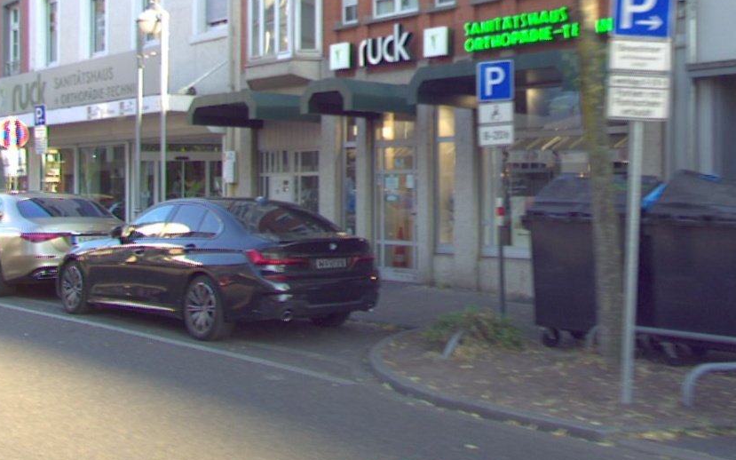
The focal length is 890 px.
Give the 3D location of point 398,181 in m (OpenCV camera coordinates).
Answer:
(0.49, -0.72, 13.77)

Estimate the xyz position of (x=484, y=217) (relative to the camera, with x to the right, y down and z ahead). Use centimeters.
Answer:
(166, -18, 1244)

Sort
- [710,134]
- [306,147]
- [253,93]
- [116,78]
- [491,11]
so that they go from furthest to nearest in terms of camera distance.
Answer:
[116,78]
[306,147]
[253,93]
[491,11]
[710,134]

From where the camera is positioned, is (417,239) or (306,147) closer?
(417,239)

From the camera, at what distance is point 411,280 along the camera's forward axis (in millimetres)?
13230

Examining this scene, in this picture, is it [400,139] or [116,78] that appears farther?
[116,78]

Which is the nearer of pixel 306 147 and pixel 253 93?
pixel 253 93

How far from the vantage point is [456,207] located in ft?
42.8

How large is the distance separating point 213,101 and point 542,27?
19.7ft

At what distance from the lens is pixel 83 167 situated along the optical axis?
70.5 ft

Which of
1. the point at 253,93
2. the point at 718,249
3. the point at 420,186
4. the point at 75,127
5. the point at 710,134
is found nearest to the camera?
the point at 718,249

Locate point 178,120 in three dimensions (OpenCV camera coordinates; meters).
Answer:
(-3.60, -2.06, 17.37)

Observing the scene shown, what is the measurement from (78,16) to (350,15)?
952cm

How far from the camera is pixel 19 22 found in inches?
943

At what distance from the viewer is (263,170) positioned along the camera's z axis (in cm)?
1640

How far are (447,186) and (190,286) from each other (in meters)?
5.13

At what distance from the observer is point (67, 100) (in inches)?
755

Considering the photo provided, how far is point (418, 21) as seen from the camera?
13026mm

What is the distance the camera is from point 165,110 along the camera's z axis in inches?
601

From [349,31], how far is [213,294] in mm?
6520

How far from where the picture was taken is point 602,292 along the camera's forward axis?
7.90 m

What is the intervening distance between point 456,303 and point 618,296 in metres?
3.99

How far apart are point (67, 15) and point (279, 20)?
9085 mm
